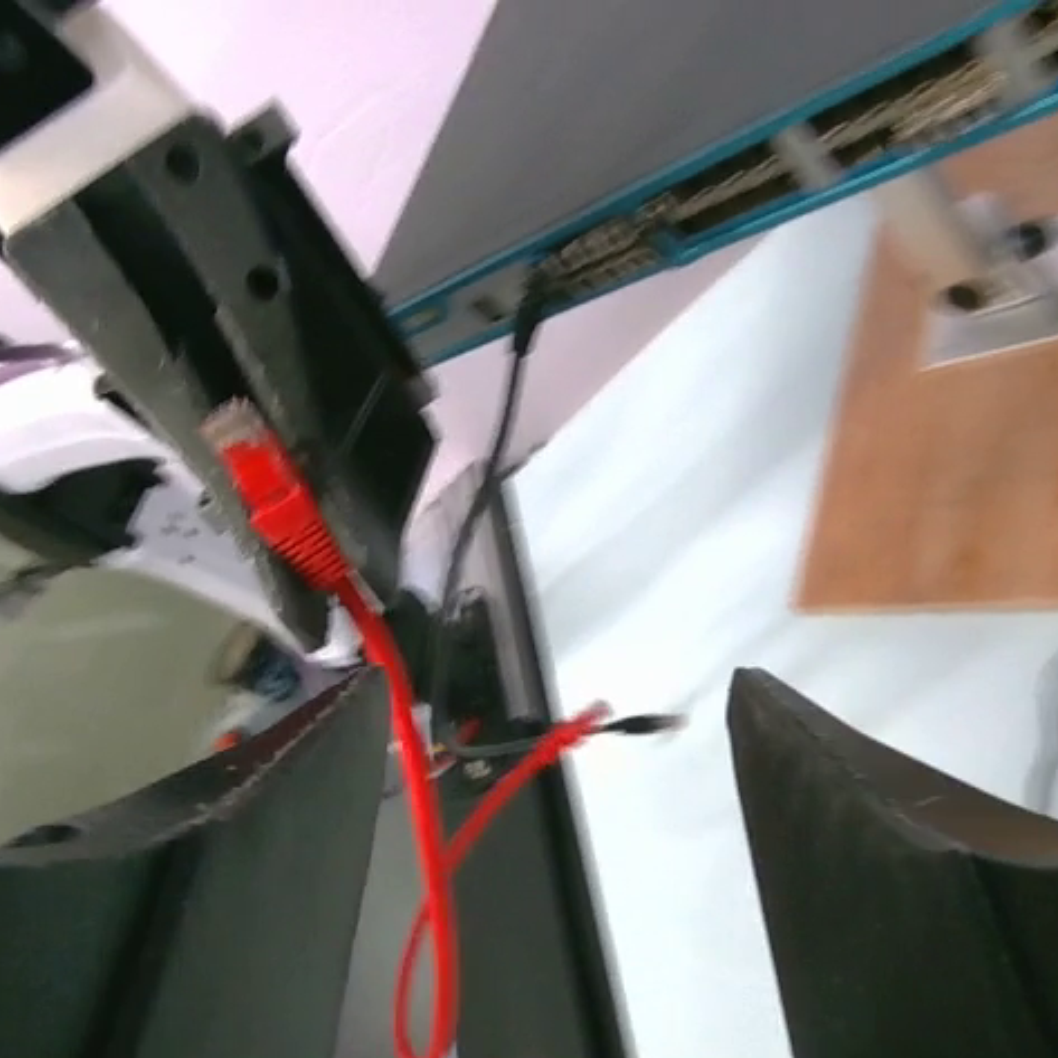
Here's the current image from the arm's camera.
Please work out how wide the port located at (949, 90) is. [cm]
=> approximately 2.1 cm
